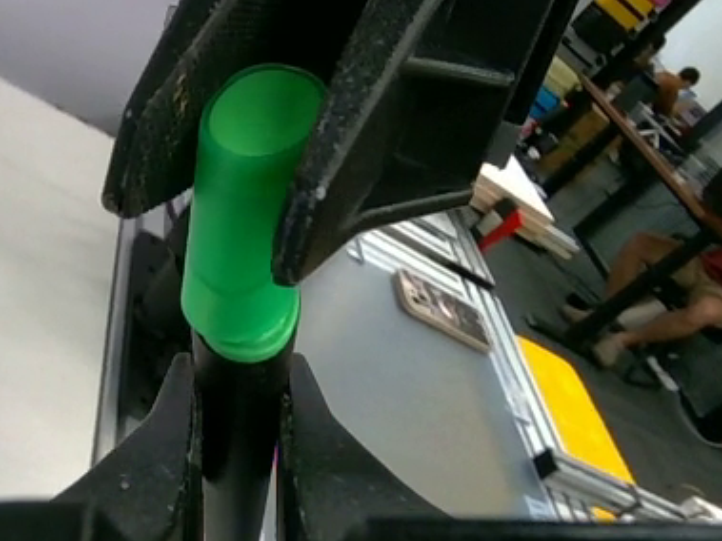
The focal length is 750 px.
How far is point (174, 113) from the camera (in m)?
0.092
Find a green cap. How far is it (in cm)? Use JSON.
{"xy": [260, 120], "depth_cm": 9.3}
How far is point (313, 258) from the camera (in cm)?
9.2
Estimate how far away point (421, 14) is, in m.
0.099
